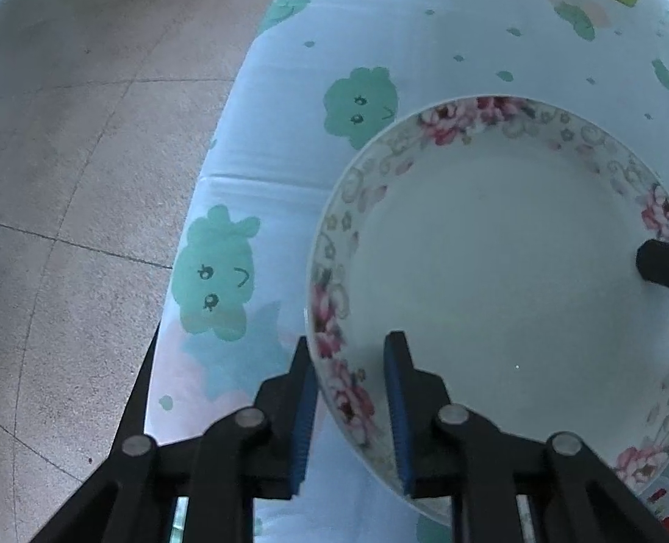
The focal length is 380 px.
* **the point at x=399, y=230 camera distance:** 141 mm
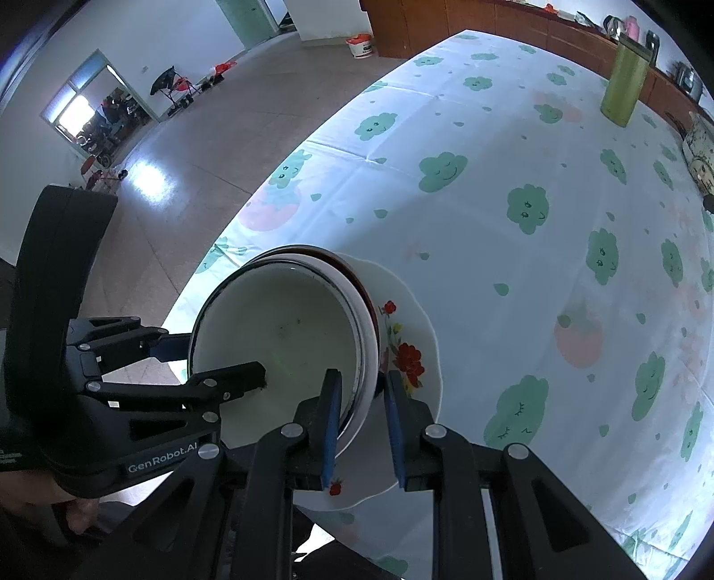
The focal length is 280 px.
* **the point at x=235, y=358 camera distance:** 163 mm
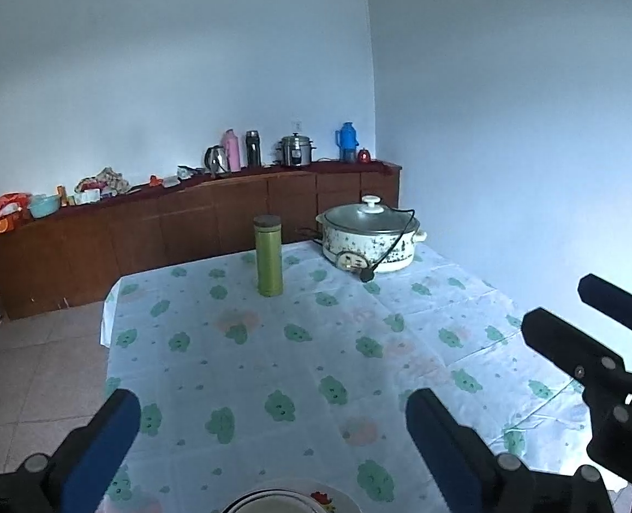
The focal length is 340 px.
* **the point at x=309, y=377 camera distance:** 551 mm
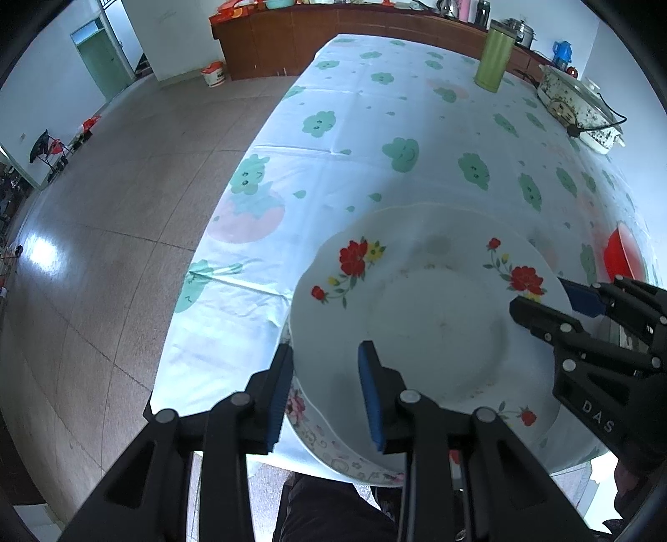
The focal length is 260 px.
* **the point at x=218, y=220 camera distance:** 249 mm
